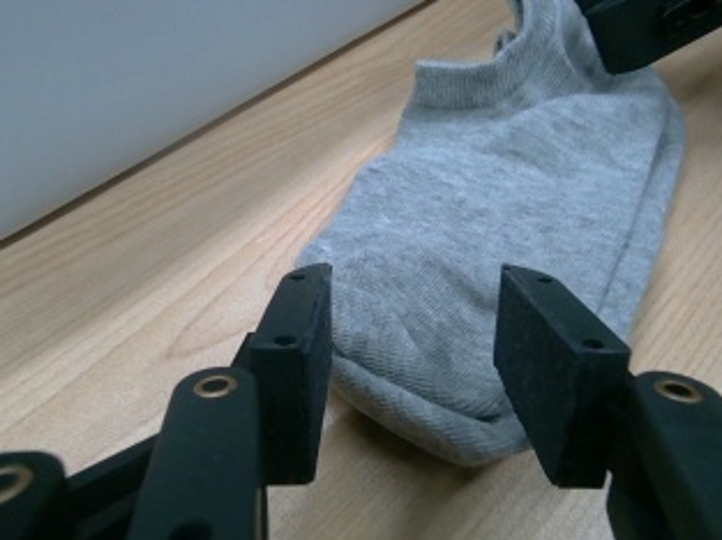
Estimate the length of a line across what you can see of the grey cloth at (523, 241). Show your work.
Physical size: about 8.5 cm
Endpoints: (384, 155), (635, 311)
Size in the image = sqrt((635 - 384)^2 + (311 - 155)^2) = 296 px
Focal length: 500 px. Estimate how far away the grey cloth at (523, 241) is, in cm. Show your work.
Depth = focal length * physical size / size in the image = 500 * 8.5 / 296 = 14.4 cm
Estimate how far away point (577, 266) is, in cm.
12.4
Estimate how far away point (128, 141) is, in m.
0.157
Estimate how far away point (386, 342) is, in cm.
10.2
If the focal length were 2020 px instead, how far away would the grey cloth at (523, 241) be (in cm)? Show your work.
Depth = focal length * physical size / size in the image = 2020 * 8.5 / 296 = 58.0 cm
